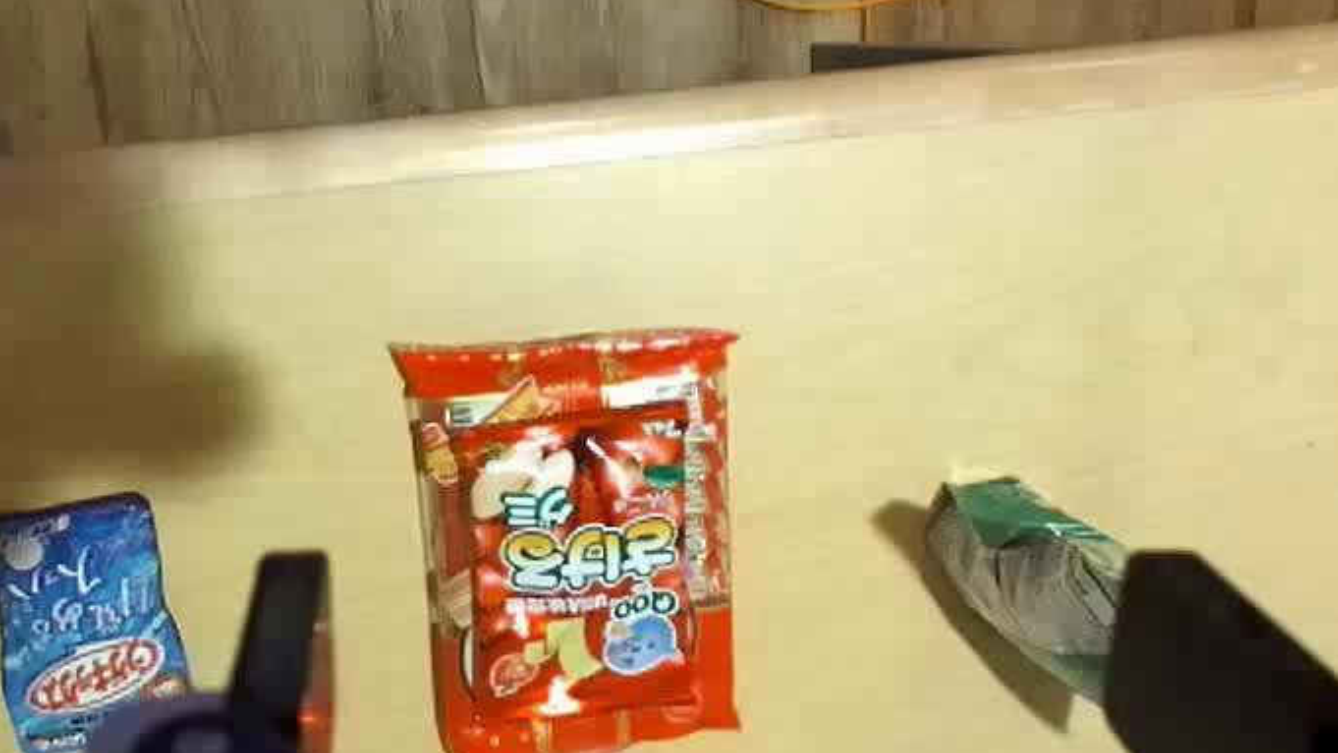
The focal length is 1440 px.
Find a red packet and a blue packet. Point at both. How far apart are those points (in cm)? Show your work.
Red packet: at (584, 567), depth ≈ 65.0 cm
Blue packet: at (81, 630), depth ≈ 65.6 cm
Gap across the image ≈ 23.0 cm
Depth gap = 65.6 - 65.0 = 0.6 cm
Straight-line distance = sqrt(gap across the image^2 + depth gap^2) = sqrt(23.0^2 + 0.6^2) = 23.0 cm
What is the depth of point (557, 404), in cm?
63.5
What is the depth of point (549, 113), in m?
0.630
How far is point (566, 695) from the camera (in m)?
0.670
